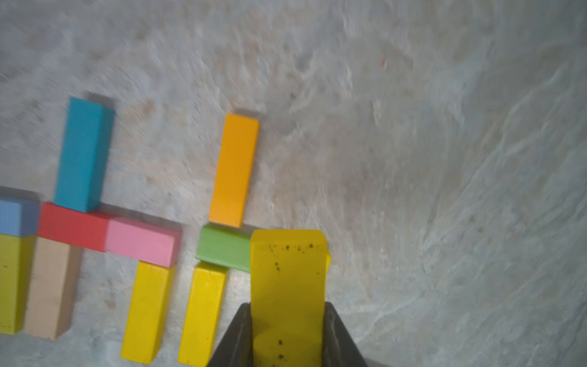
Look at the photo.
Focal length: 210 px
Question: Need depth of the long yellow block at (288, 269) from the camera. Roughly is fine.
Answer: 78 millimeters

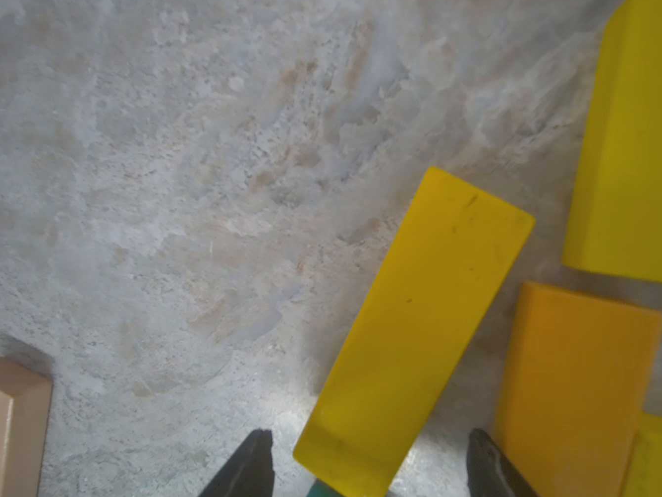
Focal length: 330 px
Question: Need depth of the yellow block at (418, 329) from the camera. Roughly is fine.
Answer: 85 millimeters

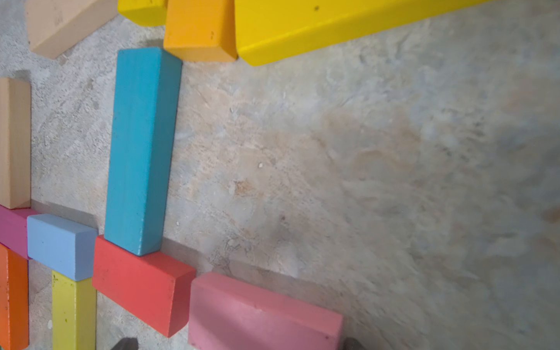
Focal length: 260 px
Question: Need depth of the pink block at (262, 340) from the camera. Roughly is fine.
Answer: 92 millimeters

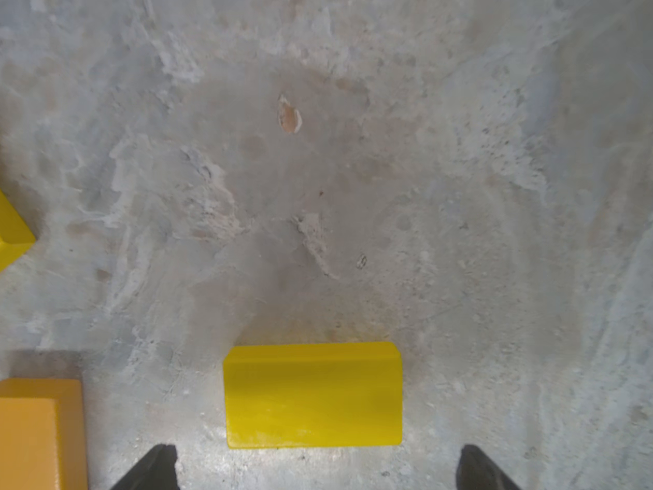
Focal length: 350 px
Question: Need depth of pixel (363, 207) from the camera. Roughly is fine.
Answer: 128 millimeters

